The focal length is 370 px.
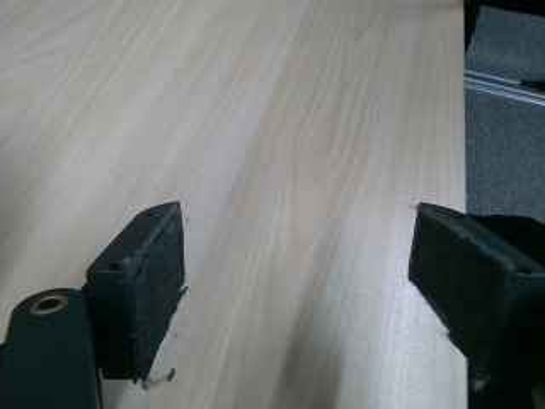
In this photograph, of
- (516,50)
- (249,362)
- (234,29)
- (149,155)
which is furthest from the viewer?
(516,50)

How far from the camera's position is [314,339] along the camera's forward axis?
0.135m

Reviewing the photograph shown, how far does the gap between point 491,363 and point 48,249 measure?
15.4 cm

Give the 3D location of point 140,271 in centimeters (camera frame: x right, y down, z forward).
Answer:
(-2.6, 1.3, 7.1)

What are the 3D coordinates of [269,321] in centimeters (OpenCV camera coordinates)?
(-0.1, 4.4, 13.8)

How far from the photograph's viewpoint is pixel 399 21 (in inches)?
9.85

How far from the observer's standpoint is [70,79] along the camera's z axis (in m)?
0.201

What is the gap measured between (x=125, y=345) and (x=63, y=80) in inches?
7.24

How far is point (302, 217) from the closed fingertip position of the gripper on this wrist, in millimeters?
50

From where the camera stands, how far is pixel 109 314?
0.068 m

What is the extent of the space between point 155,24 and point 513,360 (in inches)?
9.72

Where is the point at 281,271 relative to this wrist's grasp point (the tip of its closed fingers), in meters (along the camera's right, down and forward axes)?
(-0.004, 0.021, 0.036)

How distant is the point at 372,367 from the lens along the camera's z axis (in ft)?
0.431

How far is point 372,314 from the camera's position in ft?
0.465

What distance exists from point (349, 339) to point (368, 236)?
0.045 metres

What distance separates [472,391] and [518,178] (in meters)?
1.029

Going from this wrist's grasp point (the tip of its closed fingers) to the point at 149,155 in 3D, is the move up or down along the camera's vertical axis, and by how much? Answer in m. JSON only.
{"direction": "up", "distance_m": 0.030}

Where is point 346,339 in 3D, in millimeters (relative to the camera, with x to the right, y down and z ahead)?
(27, 50, 136)

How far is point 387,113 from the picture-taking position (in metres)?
0.201

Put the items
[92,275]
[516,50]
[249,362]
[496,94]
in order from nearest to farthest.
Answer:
1. [92,275]
2. [249,362]
3. [496,94]
4. [516,50]

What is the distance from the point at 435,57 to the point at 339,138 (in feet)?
0.324

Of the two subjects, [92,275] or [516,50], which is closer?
[92,275]

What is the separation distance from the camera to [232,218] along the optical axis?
0.160m

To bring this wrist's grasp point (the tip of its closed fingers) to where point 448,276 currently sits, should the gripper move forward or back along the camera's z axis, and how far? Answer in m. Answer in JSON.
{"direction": "back", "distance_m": 0.026}

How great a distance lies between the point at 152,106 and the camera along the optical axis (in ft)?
0.633

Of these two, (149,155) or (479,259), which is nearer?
(479,259)

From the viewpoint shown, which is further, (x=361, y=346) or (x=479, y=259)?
(x=361, y=346)
